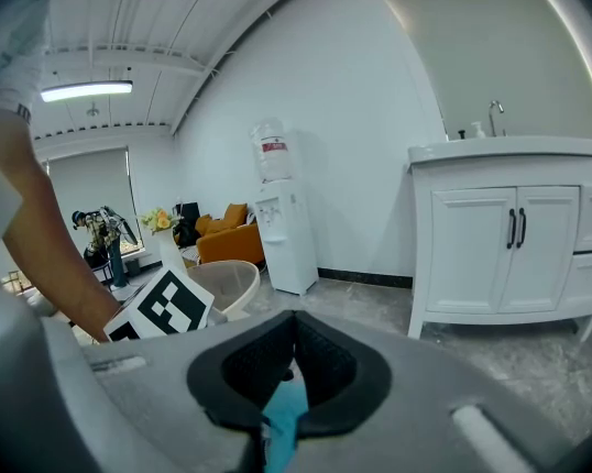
1. If I'm looking through this camera, how far away is the spot at 426,125 (centimetres)? Just the number.
67.5
2. What depth would a depth sensor at the camera report for the spot at 193,237 (centimetres)? Just the number.
211.8
3. please estimate depth for the spot at 289,182
Report lengths in centimetres. Just the number.
114.3
4. What's the depth to the spot at 318,174 (centimetres)? Just the number.
119.6
5. What's the straight distance from the spot at 394,102 over to the spot at 289,182 (centimetres)? Just the number.
85.7
6. Distance of the spot at 255,198 from the lens (centimetres)? Just the number.
121.1
